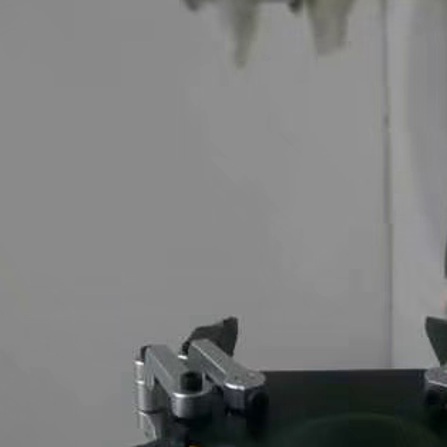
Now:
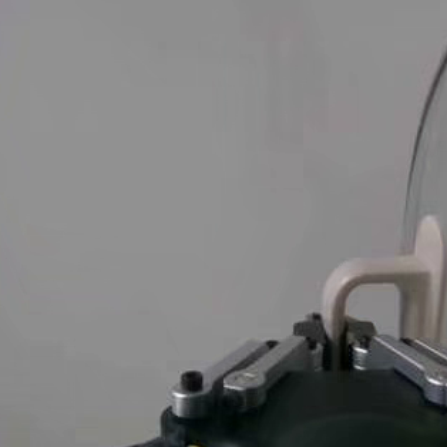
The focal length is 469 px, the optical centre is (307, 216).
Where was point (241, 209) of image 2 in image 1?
out of view
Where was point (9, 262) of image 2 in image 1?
out of view
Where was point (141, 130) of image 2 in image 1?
out of view
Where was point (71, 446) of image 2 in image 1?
out of view
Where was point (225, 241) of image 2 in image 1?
out of view
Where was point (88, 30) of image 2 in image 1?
out of view
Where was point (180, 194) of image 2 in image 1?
out of view
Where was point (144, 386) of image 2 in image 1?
out of view
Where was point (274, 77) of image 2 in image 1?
out of view
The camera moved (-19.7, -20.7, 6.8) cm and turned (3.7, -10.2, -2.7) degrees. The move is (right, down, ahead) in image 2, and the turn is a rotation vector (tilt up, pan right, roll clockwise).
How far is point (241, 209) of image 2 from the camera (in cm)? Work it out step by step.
In image 1: out of view, so can't triangulate
Depth by eye: about 58.4 cm
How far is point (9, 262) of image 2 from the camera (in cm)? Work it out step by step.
In image 1: out of view, so can't triangulate
Depth by eye: about 62.8 cm
